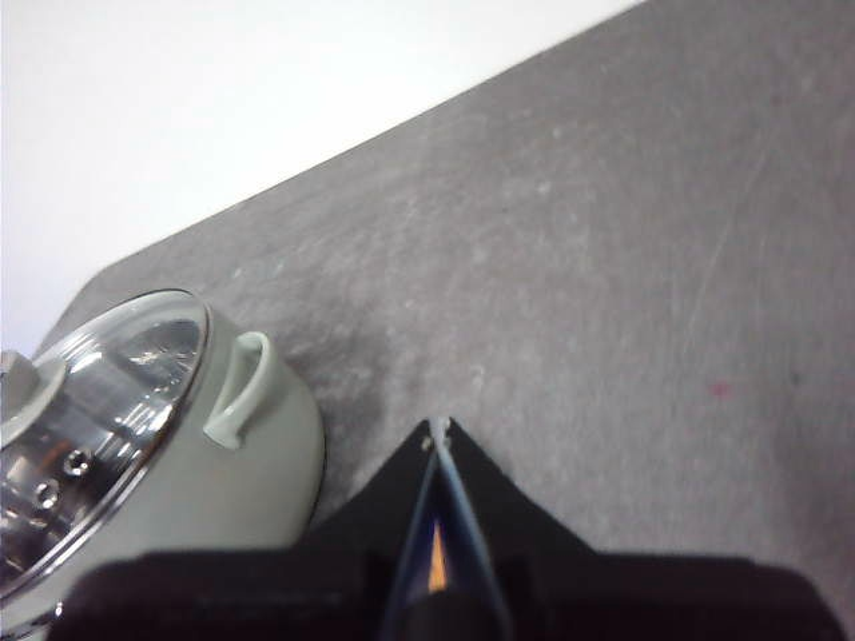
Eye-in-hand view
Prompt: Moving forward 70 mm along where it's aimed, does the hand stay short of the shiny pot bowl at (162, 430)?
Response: yes

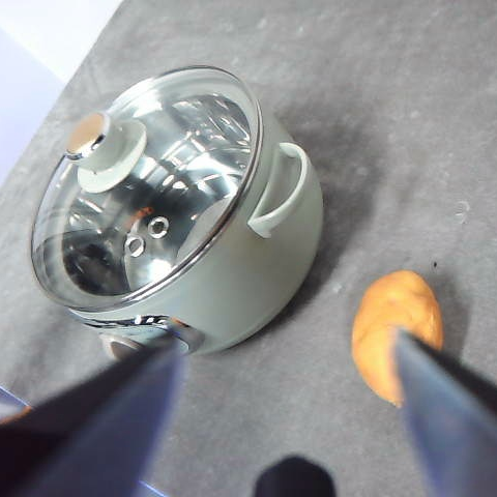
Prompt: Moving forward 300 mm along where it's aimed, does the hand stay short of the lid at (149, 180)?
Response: yes

